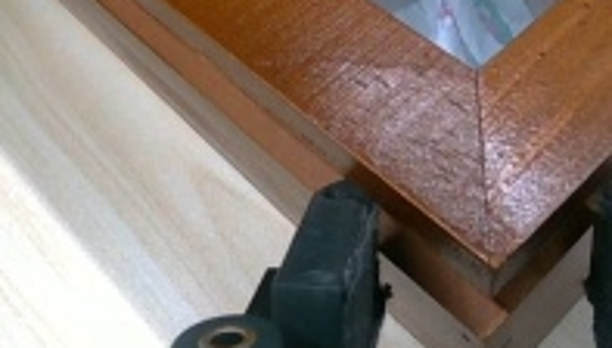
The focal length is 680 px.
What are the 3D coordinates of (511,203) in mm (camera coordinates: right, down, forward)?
(26, 4, 82)

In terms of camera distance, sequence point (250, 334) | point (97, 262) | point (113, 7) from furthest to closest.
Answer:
point (97, 262)
point (113, 7)
point (250, 334)

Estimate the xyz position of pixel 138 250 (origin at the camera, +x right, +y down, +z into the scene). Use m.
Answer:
(-0.041, 0.019, 0.180)

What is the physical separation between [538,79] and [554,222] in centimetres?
2.1

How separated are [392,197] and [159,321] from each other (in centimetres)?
9.8

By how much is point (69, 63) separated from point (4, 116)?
0.024 meters

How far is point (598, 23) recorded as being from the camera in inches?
3.61

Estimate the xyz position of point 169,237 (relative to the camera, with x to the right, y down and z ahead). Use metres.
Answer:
(-0.033, 0.016, 0.179)

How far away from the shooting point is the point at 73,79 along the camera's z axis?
215mm

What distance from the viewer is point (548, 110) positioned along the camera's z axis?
0.285 ft

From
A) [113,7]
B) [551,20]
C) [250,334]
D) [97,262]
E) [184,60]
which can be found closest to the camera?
[250,334]

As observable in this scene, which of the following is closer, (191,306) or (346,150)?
(346,150)

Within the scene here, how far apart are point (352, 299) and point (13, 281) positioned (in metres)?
0.135

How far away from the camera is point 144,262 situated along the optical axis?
0.178 m

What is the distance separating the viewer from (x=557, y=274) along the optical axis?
0.092 metres

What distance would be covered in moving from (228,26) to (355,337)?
52 mm

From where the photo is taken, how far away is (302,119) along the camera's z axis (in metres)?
0.096

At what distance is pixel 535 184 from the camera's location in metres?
0.082

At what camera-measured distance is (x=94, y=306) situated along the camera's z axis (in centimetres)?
17.5

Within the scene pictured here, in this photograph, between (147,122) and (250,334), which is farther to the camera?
(147,122)

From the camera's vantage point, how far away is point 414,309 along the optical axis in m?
0.115

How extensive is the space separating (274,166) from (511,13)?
0.053 metres

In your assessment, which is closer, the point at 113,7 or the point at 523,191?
the point at 523,191
